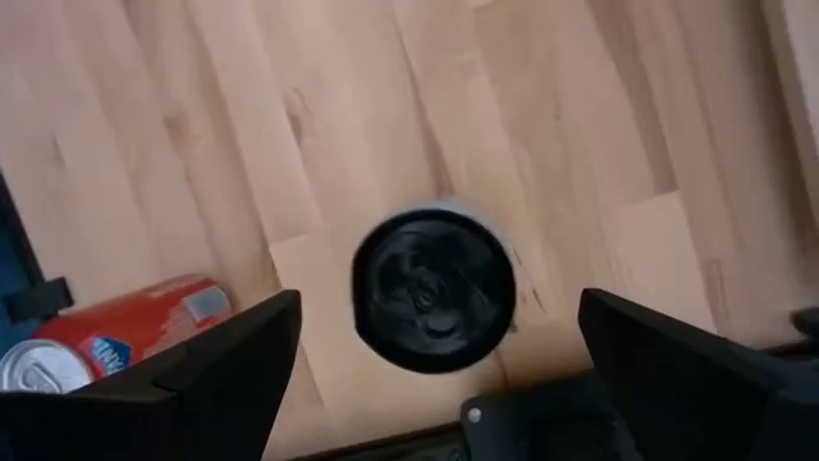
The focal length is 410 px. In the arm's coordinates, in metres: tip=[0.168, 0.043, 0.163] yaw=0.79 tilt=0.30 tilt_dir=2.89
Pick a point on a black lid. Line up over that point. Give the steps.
Black lid: at (433, 279)
Going straight down, the gripper lands at: (451, 284)
Gap right in the image ≈ -0.006 m
Gap up in the image ≈ 0.001 m
Image right, in the arm's axes = (cos(yaw), sin(yaw)) = (cos(0.79), sin(0.79)) = (0.704, 0.710)
Image up, in the arm's axes = (-sin(yaw), cos(yaw)) = (-0.710, 0.704)
Move = gap right × image right + gap up × image up = -0.006 × (0.704, 0.710) + 0.001 × (-0.710, 0.704) = (-0.005, -0.004) m
Goal = tip + move = (0.168, 0.043) + (-0.005, -0.004) = (0.163, 0.039) m
Length of the move = √((-0.005)² + (-0.004)²) = 0.006 m
Lined up before the move (within 0.02 m)? 0.006 < 0.02, so yes
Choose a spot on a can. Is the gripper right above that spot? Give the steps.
Can: at (126, 328)
Going straight down, the gripper lands at: (451, 284)
Gap right in the image ≈ -0.175 m
Gap up in the image ≈ -0.044 m
Image right, in the arm's axes = (cos(yaw), sin(yaw)) = (cos(0.79), sin(0.79)) = (0.704, 0.710)
Image up, in the arm's axes = (-sin(yaw), cos(yaw)) = (-0.710, 0.704)
Move = gap right × image right + gap up × image up = -0.175 × (0.704, 0.710) + (-0.044) × (-0.710, 0.704) = (-0.092, -0.155) m
Goal = tip + move = (0.168, 0.043) + (-0.092, -0.155) = (0.076, -0.112) m
Length of the move = √((-0.092)² + (-0.155)²) = 0.180 m
Lined up (within 0.02 m)? 0.180 ≥ 0.02, so no
